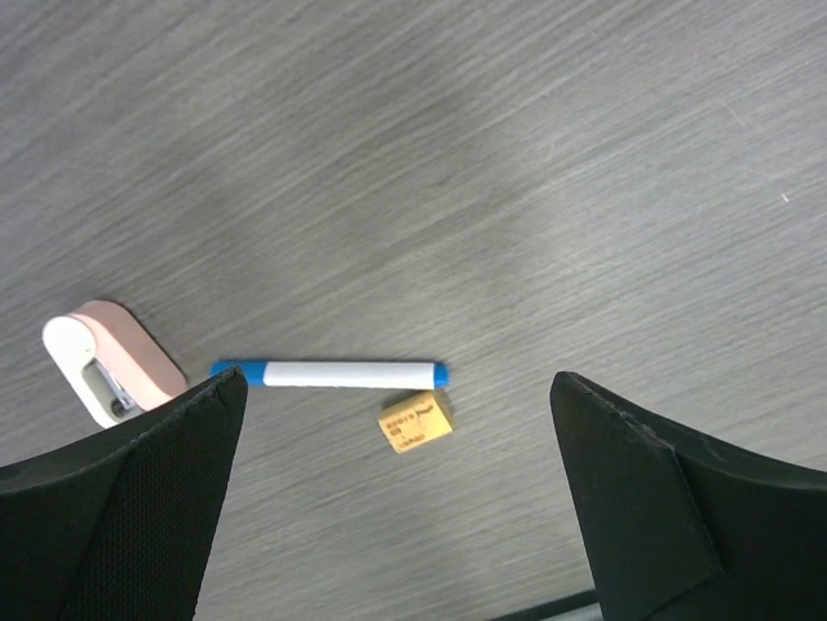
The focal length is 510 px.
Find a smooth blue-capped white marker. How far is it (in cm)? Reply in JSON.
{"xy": [403, 375], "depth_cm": 25.1}
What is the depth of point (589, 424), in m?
0.12
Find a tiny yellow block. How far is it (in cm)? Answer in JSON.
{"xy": [415, 421], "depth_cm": 25.3}
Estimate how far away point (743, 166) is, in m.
0.21
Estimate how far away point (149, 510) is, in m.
0.09
